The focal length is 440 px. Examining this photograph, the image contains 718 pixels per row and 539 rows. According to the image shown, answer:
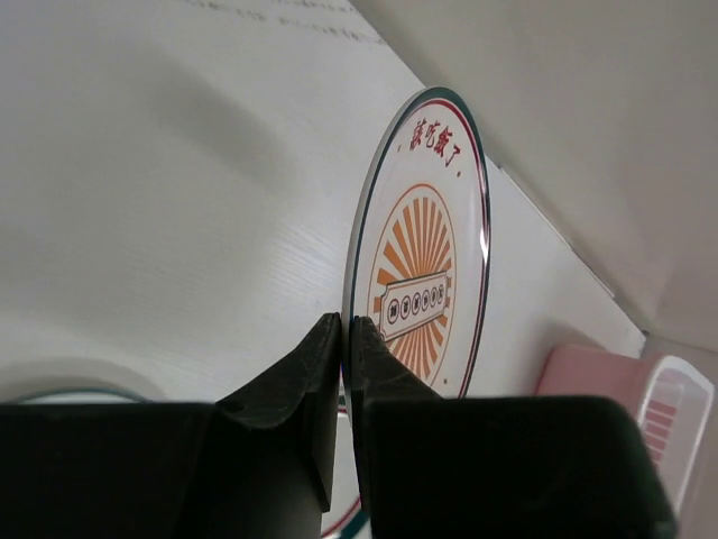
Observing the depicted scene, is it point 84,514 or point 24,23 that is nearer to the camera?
point 84,514

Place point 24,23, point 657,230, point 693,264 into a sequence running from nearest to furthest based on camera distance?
point 24,23 < point 657,230 < point 693,264

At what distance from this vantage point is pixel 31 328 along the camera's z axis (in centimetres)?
26.9

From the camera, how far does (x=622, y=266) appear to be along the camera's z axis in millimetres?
667

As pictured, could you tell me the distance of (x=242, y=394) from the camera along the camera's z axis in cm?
8.2

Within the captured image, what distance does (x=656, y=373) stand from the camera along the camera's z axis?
0.54 m

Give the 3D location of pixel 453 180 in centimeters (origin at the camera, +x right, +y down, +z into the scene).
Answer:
(4.4, -4.6, 21.3)

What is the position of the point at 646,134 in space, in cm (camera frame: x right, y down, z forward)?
(24.5, -12.2, 37.5)

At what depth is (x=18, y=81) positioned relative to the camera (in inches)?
9.73

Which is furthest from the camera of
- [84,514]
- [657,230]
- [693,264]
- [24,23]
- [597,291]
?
[597,291]

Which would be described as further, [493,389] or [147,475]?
[493,389]

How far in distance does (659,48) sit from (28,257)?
1.406ft

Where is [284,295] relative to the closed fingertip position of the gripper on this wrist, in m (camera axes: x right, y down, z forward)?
(-0.060, 0.001, 0.222)

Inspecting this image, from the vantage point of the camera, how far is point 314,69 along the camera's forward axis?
1.171 ft

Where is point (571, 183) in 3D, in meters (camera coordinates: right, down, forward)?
(0.241, -0.106, 0.503)

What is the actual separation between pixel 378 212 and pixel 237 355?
0.23 m

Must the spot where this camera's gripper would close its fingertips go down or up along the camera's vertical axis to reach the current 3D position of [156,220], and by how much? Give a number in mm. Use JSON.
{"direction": "up", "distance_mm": 54}

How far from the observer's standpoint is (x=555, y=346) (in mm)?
675

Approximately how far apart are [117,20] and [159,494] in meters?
0.33

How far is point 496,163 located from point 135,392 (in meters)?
0.44

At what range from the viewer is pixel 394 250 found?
185 mm

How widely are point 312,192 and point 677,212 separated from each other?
392 mm

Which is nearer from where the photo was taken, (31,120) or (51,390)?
(31,120)

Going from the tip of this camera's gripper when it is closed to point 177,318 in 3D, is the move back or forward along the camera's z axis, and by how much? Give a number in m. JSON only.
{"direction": "forward", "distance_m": 0.171}

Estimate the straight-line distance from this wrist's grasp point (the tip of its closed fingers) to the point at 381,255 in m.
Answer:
0.04

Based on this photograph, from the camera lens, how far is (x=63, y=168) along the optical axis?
26.6 centimetres

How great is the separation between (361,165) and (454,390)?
233mm
